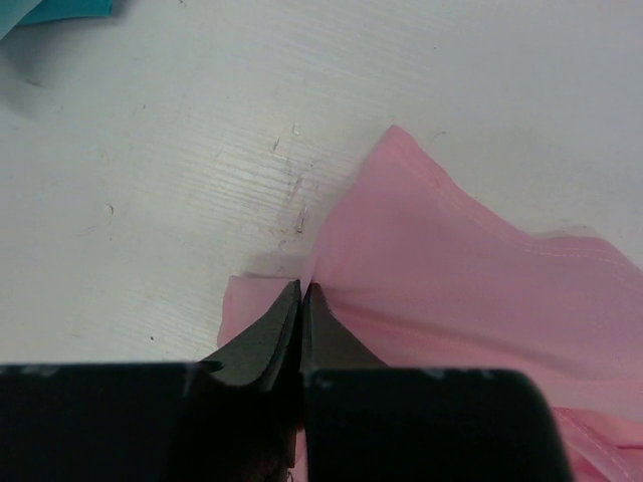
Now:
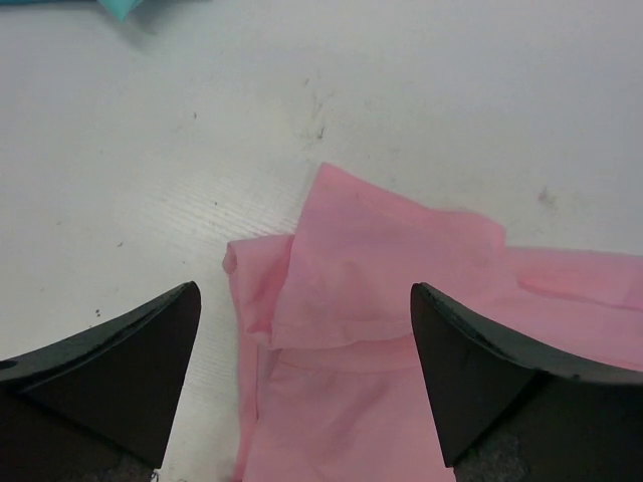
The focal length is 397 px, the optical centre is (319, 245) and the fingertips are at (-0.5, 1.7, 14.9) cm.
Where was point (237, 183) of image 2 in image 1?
[179, 307]
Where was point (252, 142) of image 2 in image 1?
[198, 244]
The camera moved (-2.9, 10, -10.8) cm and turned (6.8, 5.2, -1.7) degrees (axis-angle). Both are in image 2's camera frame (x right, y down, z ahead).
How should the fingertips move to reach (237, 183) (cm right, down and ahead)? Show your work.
Match in image 1: (179, 307)
Lens distortion: small
With the camera's turn undone = (179, 307) rotated by (-6.8, -5.2, 1.7) degrees = (130, 355)
Parallax in y = 355 − 183 = 172 px
Pixels from centre = 355 − 245 = 110 px
Depth = (focal length × move down − pixels from centre × move ahead) / parallax = (397 × 10 − 110 × (-10.8)) / 172 = (3970 − (-1188)) / 172 = 5158 / 172 = 30.0 cm
Right of the camera = (x − centre x) × depth / focal length = (237 − 319) × 30.0 / 397 = -6.2 cm
Down from the camera = (y − centre y) × depth / focal length = (183 − 245) × 30.0 / 397 = -4.7 cm
From the fingertips = (right, down, depth) − fingertips = (-6.2, -4.7, 30.0) − (-0.5, 1.7, 14.9) = (-5.7, -6.4, 15.1) cm
Is that point where the fingertips would close? no
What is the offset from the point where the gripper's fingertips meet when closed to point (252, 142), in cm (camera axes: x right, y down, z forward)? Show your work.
Match in image 1: (198, 244)
Lens distortion: small
With the camera's turn undone = (198, 244) rotated by (-6.8, -5.2, 1.7) degrees = (156, 288)
Parallax in y = 288 − 142 = 146 px
Pixels from centre = 288 − 245 = 43 px
Depth = (focal length × move down − pixels from centre × move ahead) / parallax = (397 × 10 − 43 × (-10.8)) / 146 = (3970 − (-464.4)) / 146 = 4434.4 / 146 = 30.4 cm
Right of the camera = (x − centre x) × depth / focal length = (252 − 319) × 30.4 / 397 = -5.1 cm
Down from the camera = (y − centre y) × depth / focal length = (142 − 245) × 30.4 / 397 = -7.9 cm
From the fingertips = (right, down, depth) − fingertips = (-5.1, -7.9, 30.4) − (-0.5, 1.7, 14.9) = (-4.6, -9.6, 15.5) cm
Is that point where the fingertips would close? no
